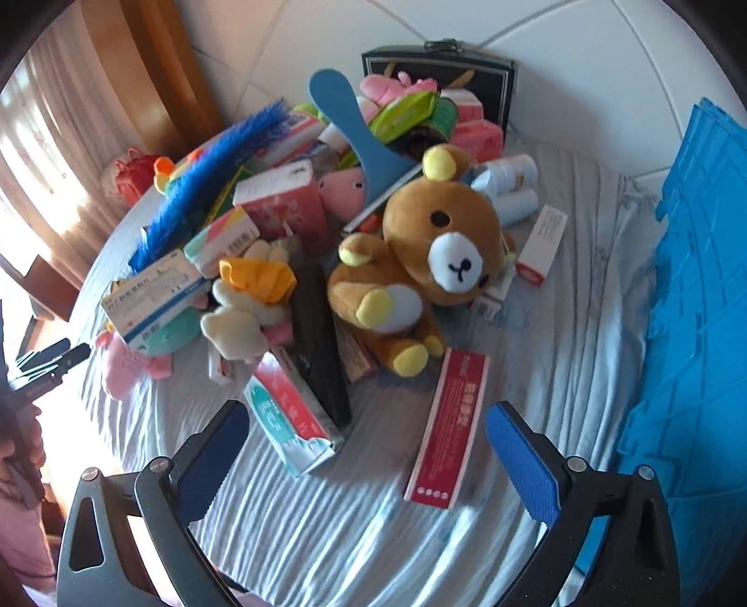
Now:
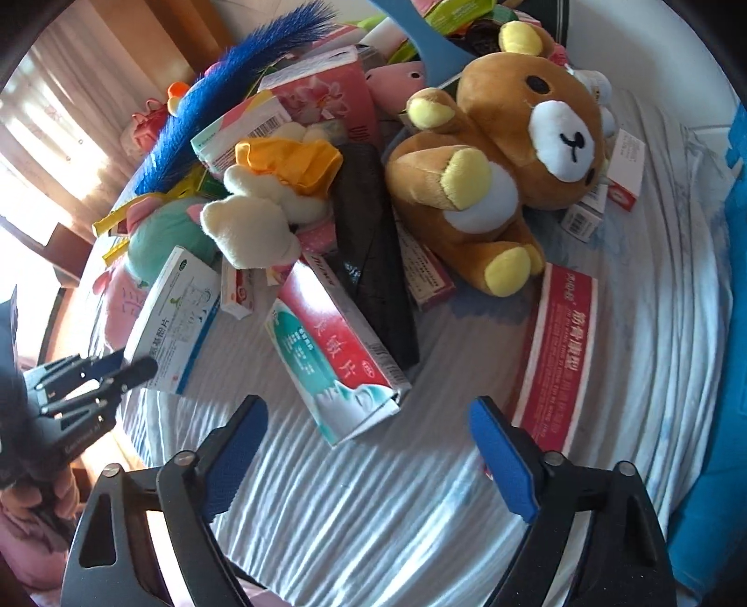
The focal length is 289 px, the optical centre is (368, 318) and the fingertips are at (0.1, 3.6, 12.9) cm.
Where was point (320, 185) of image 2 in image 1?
[281, 298]
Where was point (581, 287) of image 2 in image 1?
[475, 364]
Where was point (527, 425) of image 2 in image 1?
[427, 464]
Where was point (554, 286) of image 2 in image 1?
[451, 366]
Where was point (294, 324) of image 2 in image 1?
[266, 395]
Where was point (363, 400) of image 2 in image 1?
[313, 447]
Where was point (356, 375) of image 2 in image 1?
[308, 431]
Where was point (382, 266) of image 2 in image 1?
[324, 358]
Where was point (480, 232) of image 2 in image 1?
[393, 332]
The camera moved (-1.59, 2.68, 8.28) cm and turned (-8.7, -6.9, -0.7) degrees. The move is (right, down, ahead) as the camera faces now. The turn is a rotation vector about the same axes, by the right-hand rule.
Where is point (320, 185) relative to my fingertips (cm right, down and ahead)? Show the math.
Same point in image 1: (281, 298)
Lens distortion: too large to triangulate
Depth ≈ 16.0 cm
Right of the camera ≈ -2.9 cm
Down from the camera ≈ -8.1 cm
From the fingertips = (right, down, depth) − fingertips = (-2.9, -8.1, 16.0) − (0.1, 3.6, 12.9) = (-3.0, -11.7, 3.1) cm
If I closed now, would that point be between the fingertips? no
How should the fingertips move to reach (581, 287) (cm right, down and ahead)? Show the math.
Same point in image 1: (475, 364)
Lens distortion: too large to triangulate
Depth ≈ 15.0 cm
Right of the camera ≈ 14.0 cm
Down from the camera ≈ -2.0 cm
From the fingertips = (right, down, depth) − fingertips = (14.0, -2.0, 15.0) − (0.1, 3.6, 12.9) = (13.9, -5.6, 2.1) cm
If I closed now, would that point be between the fingertips? no
